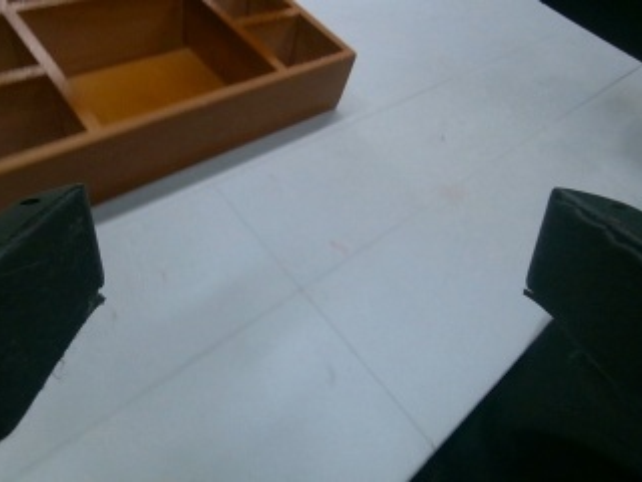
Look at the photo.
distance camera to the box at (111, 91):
0.303 m
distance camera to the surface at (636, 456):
0.254 m
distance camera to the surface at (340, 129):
0.345 m
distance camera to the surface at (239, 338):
0.226 m
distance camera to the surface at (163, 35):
0.336 m
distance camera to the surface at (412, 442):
0.222 m
